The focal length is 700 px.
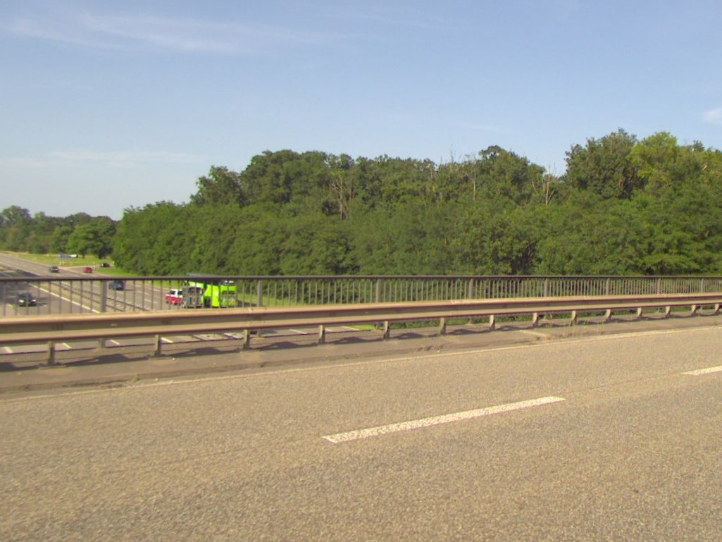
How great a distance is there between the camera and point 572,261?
55.5 meters

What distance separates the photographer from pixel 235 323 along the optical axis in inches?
398

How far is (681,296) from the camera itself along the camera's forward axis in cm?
1728

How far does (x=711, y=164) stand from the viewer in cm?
7480

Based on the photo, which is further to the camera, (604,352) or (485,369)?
(604,352)

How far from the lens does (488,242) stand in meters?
63.5

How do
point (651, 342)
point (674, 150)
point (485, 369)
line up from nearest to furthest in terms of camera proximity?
point (485, 369), point (651, 342), point (674, 150)

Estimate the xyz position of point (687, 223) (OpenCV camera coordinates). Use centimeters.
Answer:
(2686, -371, 5560)

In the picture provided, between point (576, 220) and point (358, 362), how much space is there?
52339 mm

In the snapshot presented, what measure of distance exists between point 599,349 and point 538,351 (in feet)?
3.66

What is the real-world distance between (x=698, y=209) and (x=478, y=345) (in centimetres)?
5066

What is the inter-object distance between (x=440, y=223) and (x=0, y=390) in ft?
212

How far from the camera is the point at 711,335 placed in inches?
544

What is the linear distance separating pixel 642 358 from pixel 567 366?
1.57 meters

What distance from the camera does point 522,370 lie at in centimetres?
934

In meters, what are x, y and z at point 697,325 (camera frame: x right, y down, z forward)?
(8.02, 1.27, 16.08)

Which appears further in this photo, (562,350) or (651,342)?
(651,342)

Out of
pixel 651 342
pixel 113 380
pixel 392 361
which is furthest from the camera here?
pixel 651 342

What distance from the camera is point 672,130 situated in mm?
74841

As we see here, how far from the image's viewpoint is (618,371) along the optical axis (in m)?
9.37

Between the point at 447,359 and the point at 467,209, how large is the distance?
2237 inches

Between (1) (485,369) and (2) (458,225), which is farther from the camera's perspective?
(2) (458,225)

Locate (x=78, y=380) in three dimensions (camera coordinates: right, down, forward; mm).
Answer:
(-3245, 1222, 8416)
